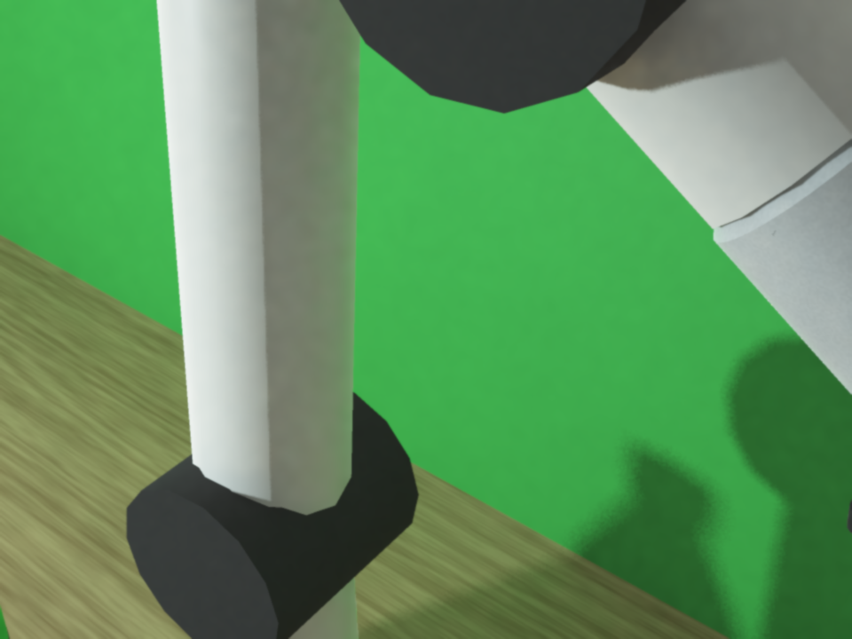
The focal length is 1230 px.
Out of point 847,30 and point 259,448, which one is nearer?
point 847,30

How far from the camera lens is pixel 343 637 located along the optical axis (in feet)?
1.560

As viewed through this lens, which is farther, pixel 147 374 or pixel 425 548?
pixel 147 374

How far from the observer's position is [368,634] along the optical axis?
0.676 metres

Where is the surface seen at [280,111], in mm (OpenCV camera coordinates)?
(-40, -57, 337)

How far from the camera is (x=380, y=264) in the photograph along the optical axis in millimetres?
738

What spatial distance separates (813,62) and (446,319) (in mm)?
512

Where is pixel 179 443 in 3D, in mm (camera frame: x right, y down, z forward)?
(-165, 83, 823)

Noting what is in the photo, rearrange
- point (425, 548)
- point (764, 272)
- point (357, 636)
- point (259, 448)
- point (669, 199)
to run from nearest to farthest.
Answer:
point (764, 272) → point (259, 448) → point (357, 636) → point (669, 199) → point (425, 548)

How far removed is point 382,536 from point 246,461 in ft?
0.246

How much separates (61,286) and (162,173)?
196 mm

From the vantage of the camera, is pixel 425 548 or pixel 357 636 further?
pixel 425 548

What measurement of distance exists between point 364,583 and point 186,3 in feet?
1.484

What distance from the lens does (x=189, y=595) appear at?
0.445 m

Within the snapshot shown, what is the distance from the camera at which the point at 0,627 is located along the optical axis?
0.513 m

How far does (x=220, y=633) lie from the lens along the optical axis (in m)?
0.443

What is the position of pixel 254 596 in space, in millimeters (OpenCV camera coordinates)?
(-58, 94, 417)

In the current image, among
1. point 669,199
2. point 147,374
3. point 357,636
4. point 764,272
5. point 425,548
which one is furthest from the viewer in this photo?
point 147,374

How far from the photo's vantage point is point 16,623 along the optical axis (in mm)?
686

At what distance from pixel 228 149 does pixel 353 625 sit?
0.220 metres

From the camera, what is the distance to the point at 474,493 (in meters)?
0.770

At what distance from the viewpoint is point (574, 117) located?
59.2cm

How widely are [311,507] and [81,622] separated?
0.319 metres
